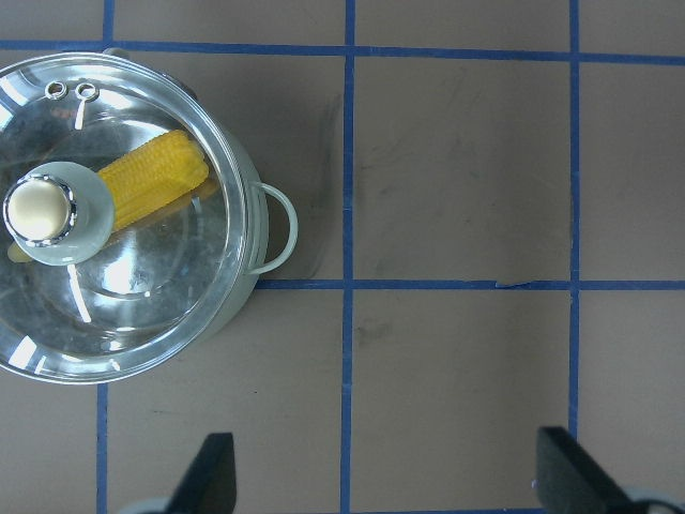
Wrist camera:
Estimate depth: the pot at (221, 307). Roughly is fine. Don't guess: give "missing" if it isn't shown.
The depth is 38cm.

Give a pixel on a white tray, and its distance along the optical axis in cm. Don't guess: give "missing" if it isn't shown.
missing

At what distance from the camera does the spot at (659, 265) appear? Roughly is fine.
The depth is 52cm.

